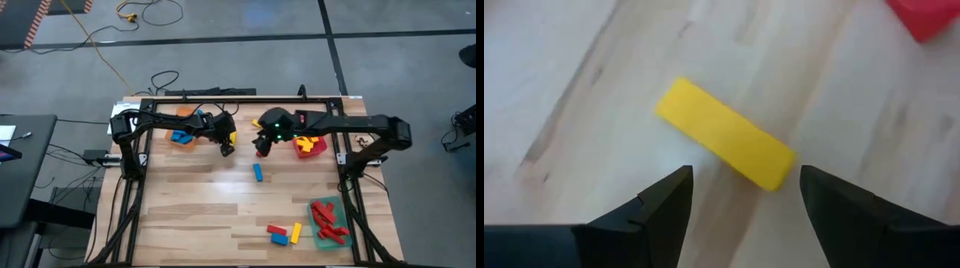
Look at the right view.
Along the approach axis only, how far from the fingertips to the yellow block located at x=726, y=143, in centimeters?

1.8 cm

